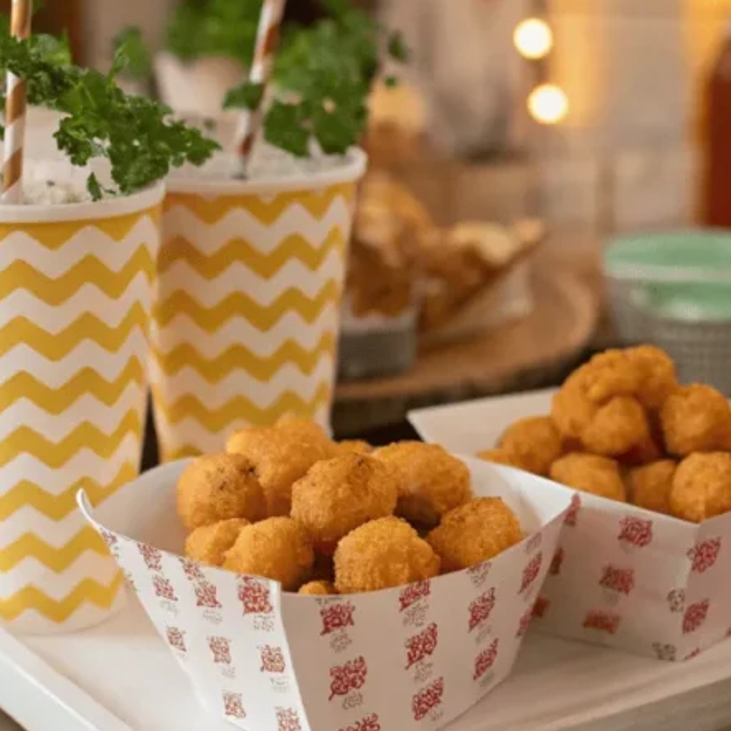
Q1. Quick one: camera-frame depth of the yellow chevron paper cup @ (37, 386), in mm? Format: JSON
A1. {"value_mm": 891}

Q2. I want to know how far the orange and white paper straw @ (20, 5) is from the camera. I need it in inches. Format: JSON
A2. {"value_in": 34.4}

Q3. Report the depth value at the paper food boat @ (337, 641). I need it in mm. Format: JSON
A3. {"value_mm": 761}

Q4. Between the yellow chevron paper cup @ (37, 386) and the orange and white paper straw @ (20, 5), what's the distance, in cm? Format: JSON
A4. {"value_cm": 13.3}

